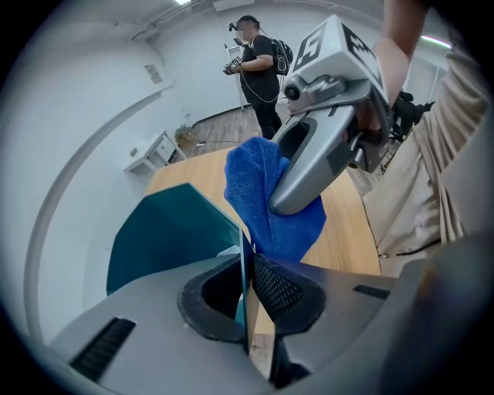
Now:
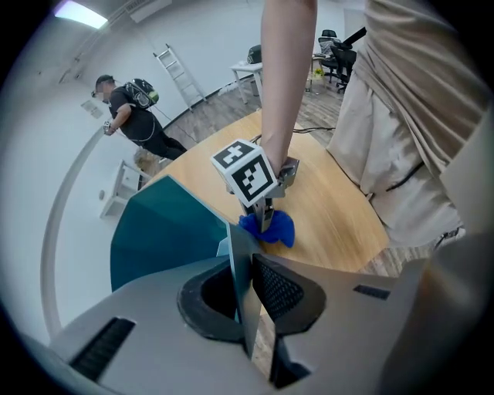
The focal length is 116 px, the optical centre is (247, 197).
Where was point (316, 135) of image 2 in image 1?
[353, 176]
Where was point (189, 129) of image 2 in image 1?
[234, 126]
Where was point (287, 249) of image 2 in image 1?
hidden
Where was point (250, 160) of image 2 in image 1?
moved
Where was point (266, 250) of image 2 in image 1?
hidden
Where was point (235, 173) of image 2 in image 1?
moved
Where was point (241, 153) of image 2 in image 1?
moved
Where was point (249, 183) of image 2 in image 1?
moved
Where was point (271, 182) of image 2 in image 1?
moved
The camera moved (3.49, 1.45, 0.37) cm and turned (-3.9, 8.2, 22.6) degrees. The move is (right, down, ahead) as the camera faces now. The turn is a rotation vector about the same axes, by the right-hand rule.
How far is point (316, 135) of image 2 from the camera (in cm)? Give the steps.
In image 1: (353, 176)
Lens distortion: too large to triangulate
Depth by eye ≈ 130.9 cm
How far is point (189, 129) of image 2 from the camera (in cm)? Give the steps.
In image 1: (234, 126)
Lens distortion: too large to triangulate
Depth by eye ≈ 233.0 cm
